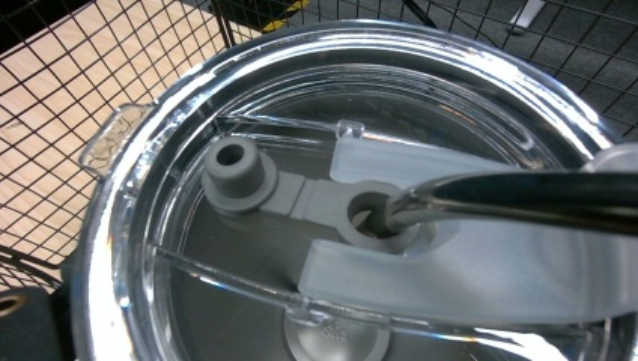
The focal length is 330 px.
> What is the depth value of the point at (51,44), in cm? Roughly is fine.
about 37 cm
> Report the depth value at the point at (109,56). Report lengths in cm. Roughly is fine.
about 36 cm
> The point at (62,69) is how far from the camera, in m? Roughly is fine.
about 0.35 m
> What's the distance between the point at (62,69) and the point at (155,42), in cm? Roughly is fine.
about 10 cm
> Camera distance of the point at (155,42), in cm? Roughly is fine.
about 37 cm
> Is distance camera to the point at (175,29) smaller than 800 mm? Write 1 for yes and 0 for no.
1
